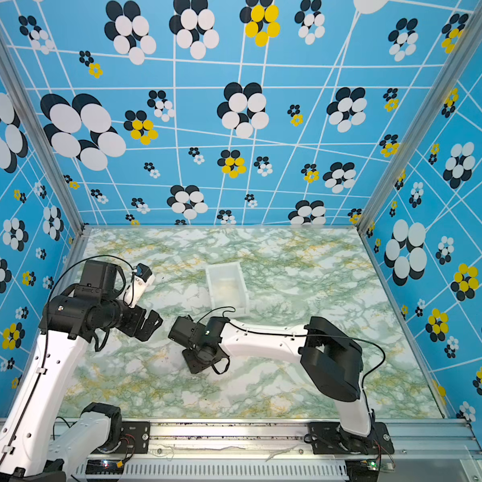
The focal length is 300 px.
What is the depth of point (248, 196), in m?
1.161
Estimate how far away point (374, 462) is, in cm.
72.0
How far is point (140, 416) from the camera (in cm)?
78.8
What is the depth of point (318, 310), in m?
0.982
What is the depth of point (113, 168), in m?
1.055
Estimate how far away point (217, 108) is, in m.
0.908
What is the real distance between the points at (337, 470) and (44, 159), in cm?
122.7
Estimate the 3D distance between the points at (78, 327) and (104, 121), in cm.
71.1
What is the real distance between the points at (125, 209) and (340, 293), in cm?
87.0
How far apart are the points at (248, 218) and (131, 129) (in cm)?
57.0
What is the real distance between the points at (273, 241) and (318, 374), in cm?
74.8
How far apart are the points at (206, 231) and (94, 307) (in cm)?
77.5
